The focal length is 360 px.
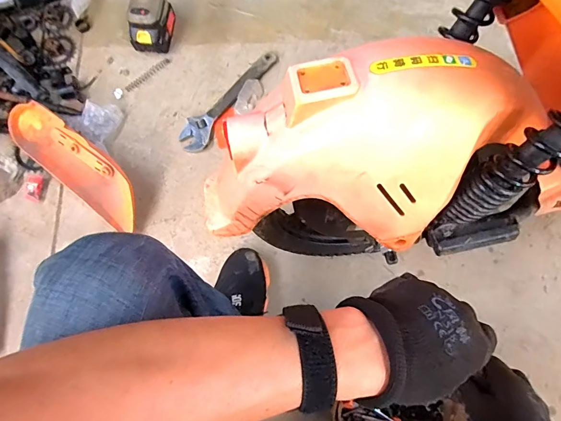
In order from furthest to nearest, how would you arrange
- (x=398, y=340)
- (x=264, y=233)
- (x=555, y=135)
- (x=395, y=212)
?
(x=264, y=233), (x=395, y=212), (x=555, y=135), (x=398, y=340)

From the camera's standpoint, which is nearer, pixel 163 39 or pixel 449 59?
pixel 449 59

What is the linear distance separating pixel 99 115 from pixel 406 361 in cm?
75.4

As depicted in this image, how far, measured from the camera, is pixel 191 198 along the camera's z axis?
0.74 m

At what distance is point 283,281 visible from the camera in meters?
0.69

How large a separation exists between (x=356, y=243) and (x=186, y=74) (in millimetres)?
529

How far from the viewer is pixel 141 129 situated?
77.9cm

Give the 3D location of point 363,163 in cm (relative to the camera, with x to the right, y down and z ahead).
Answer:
(8.3, -4.7, 35.5)

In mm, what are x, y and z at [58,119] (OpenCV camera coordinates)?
(-456, -187, 735)

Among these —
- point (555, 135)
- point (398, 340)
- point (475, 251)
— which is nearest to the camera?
point (398, 340)

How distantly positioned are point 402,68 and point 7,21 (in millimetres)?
950

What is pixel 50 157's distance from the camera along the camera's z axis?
0.75 metres

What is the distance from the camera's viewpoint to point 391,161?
0.36 metres

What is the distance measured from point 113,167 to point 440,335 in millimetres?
696

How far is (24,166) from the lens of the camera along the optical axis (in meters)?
0.75

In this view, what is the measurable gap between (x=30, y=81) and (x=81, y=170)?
0.778 ft

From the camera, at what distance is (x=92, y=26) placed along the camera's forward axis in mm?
841

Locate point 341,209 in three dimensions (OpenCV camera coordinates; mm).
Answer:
(67, -1, 391)

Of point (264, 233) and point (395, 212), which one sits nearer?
point (395, 212)

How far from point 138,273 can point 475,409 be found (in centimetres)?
35.2

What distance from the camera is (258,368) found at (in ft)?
0.66

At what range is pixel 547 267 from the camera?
70.5 centimetres

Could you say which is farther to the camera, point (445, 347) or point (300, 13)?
point (300, 13)
